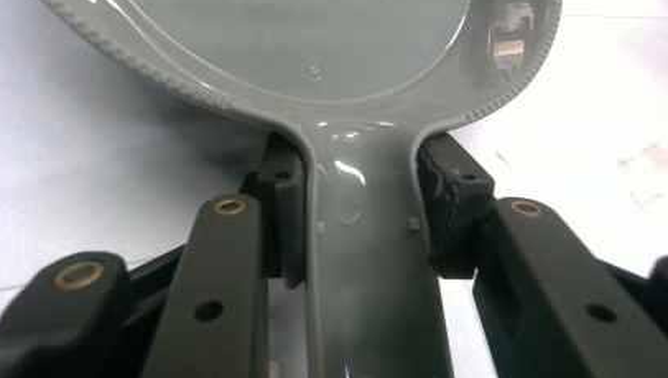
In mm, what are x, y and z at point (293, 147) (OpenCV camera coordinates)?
(-10, -10, 89)

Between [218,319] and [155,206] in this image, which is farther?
[155,206]

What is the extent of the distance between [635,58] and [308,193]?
0.243 meters

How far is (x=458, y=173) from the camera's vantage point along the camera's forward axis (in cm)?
7.6

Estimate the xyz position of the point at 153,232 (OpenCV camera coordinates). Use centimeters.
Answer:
(-5.2, 1.2, 10.2)

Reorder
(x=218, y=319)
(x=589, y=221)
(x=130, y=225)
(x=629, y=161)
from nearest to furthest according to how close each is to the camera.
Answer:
(x=218, y=319), (x=130, y=225), (x=589, y=221), (x=629, y=161)

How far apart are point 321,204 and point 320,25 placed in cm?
6.5

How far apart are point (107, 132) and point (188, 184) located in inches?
1.10

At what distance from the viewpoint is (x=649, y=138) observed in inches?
7.64

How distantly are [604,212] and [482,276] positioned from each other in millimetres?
131

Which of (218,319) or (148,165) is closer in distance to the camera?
(218,319)

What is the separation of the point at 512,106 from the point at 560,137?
0.029 m

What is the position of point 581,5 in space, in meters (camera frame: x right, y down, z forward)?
(0.149, -0.110, 0.212)

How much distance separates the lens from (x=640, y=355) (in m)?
0.044

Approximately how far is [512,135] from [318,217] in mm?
120

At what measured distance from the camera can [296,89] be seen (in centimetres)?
10.9

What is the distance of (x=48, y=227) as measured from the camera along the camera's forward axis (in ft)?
0.307

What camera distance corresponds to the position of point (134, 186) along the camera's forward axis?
0.104 m

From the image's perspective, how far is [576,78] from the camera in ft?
0.623

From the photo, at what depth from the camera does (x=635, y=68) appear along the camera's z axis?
0.211m

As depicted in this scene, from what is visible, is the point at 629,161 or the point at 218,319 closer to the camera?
the point at 218,319

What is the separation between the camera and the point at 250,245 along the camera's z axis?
2.45 inches

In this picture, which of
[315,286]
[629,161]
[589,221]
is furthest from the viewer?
[629,161]
